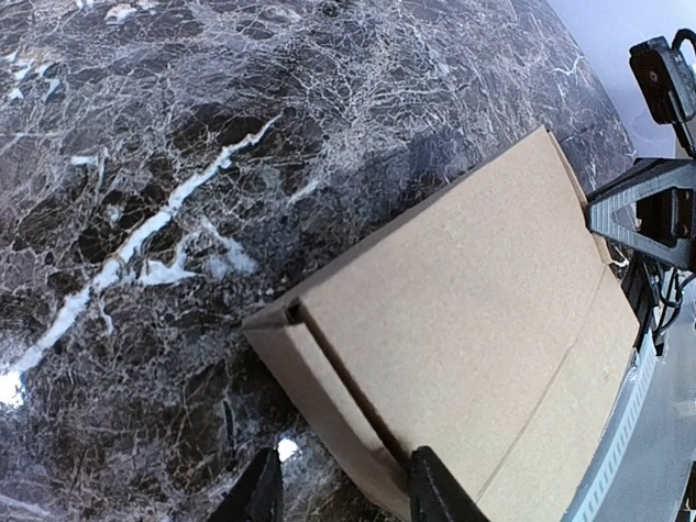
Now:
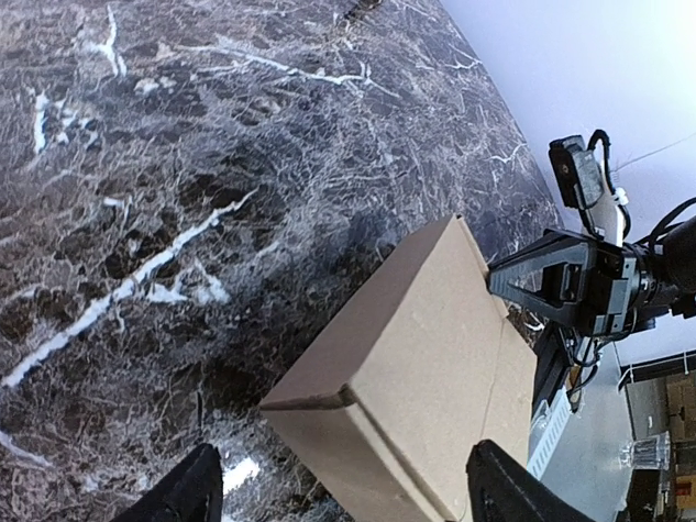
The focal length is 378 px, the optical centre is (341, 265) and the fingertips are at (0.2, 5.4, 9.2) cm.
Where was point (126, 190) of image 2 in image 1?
[100, 141]
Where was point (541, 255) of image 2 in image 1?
[646, 180]
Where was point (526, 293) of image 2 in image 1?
[635, 232]
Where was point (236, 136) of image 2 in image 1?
[246, 53]
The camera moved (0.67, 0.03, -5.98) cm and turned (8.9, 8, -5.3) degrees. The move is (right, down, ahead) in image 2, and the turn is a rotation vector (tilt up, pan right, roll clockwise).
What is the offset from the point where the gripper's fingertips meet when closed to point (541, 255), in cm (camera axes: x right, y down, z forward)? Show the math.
Match in image 1: (646, 180)
Lens distortion: too large to triangulate
Depth by eye ≈ 24.4 cm
Right of the camera ≈ 14.3 cm
Down from the camera ≈ -0.7 cm
Offset = (right, down, depth) - fingertips = (14.3, -0.7, 24.4) - (0.2, 5.4, 9.2) = (14.1, -6.1, 15.2) cm
Between the fingers? no
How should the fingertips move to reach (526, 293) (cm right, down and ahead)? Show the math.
Match in image 1: (635, 232)
Lens distortion: too large to triangulate
Depth by eye ≈ 25.5 cm
Right of the camera ≈ 13.6 cm
Down from the camera ≈ 2.1 cm
Offset = (right, down, depth) - fingertips = (13.6, 2.1, 25.5) - (0.2, 5.4, 9.2) = (13.4, -3.3, 16.3) cm
Between the fingers? no
